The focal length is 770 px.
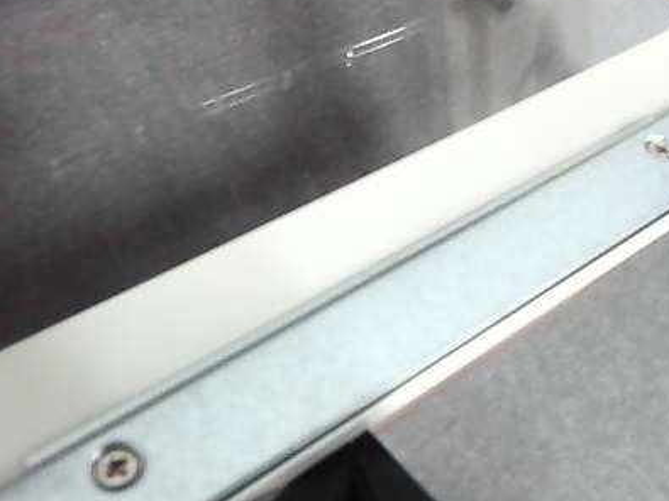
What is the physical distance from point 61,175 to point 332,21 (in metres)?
0.104

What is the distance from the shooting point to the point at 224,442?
11.2 cm

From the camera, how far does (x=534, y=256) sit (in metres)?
0.137

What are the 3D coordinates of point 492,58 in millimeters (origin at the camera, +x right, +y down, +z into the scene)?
(43, -53, 214)

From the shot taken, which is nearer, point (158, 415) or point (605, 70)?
point (158, 415)

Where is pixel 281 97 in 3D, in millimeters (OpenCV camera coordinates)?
(-16, -47, 238)

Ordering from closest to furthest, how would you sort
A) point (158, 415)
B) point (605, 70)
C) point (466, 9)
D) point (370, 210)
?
point (158, 415)
point (370, 210)
point (605, 70)
point (466, 9)

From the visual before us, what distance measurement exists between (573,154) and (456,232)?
0.109 feet

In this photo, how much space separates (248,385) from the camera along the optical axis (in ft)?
0.389

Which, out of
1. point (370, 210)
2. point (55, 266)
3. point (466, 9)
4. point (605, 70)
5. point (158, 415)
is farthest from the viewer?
point (466, 9)

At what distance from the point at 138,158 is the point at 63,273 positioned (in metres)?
0.046

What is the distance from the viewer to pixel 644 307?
0.913ft

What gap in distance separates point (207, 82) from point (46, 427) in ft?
0.498

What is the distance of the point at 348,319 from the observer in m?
0.127

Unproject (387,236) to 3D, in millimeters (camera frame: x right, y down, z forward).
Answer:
(10, -3, 140)

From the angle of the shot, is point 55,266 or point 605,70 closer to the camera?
point 605,70

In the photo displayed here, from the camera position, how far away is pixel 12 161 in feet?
0.720

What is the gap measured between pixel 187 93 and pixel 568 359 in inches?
6.00

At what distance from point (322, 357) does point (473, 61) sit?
0.415 ft

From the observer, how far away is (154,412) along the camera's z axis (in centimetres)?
11.5

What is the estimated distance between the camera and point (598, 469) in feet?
0.823

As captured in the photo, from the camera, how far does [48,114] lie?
231mm

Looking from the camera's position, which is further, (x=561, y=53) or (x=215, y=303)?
(x=561, y=53)
